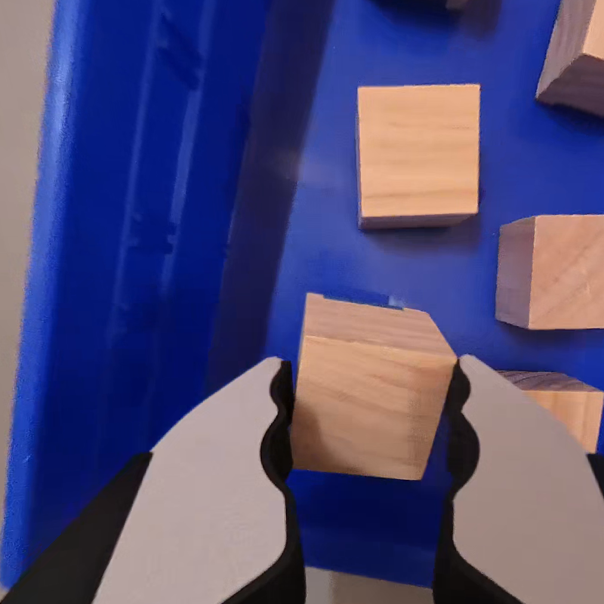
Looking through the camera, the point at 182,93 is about 15 cm away.
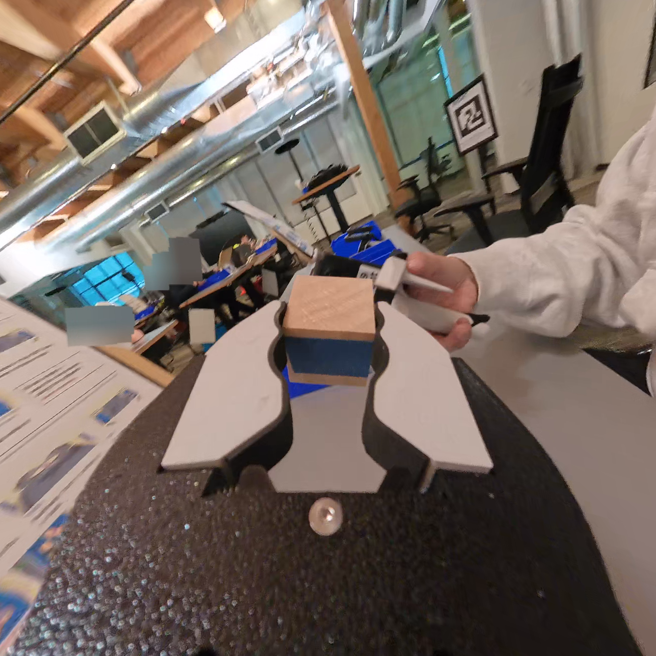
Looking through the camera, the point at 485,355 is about 43 cm away.
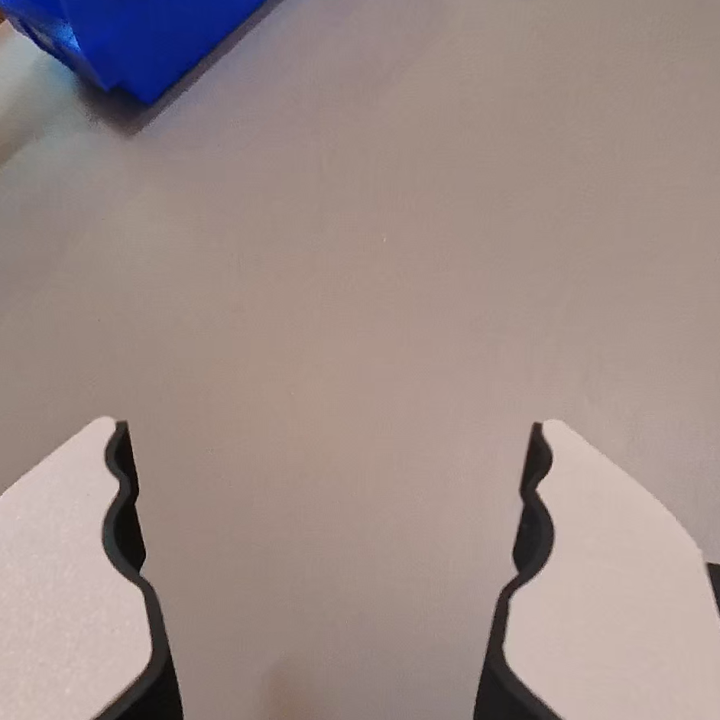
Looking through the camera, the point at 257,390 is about 28 cm away.
